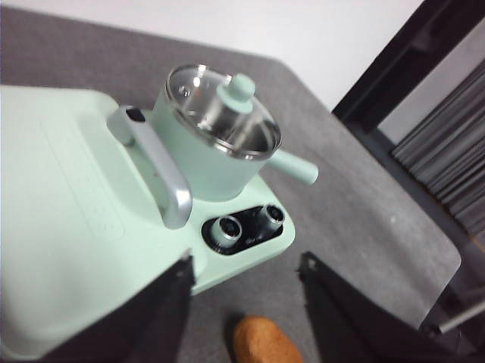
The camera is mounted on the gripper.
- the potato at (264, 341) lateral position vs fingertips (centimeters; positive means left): -1.6
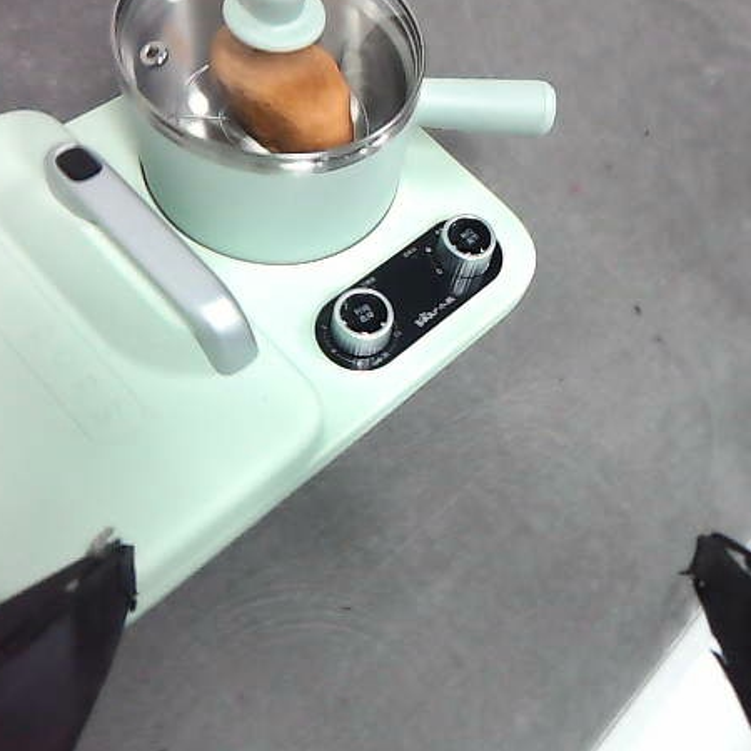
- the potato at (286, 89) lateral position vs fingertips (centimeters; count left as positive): +6.7
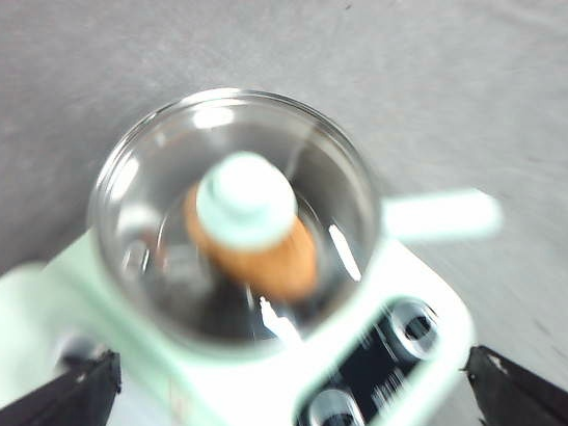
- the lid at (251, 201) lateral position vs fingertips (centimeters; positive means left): +2.2
